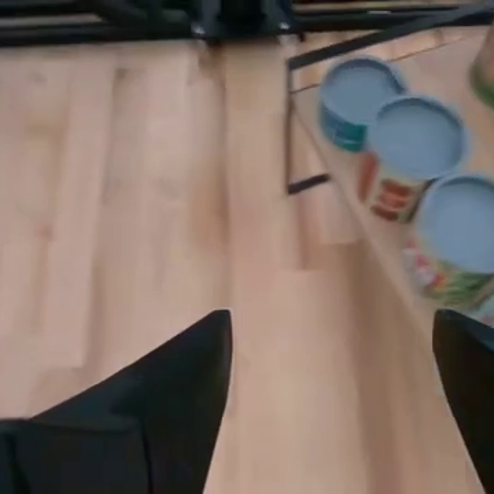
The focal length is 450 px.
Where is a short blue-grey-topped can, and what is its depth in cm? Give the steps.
Position in the image: (362, 83)
Edges: (325, 135), (382, 61)
Span in the image = √((382 - 325)² + (135 - 61)²) = 93 px
Real span ≈ 6.9 cm
Depth = focal length · real span / span in the image = 450 · 6.9 / 93 = 33.4 cm
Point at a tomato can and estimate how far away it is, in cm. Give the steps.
Position in the image: (417, 132)
Edges: (359, 199), (450, 109)
Span in the image = √((450 - 359)² + (199 - 109)²) = 128 px
Real span ≈ 8.1 cm
Depth = focal length · real span / span in the image = 450 · 8.1 / 128 = 28.5 cm
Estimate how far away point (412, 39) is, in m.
0.59
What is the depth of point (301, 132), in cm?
52.4
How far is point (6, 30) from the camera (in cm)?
55.5
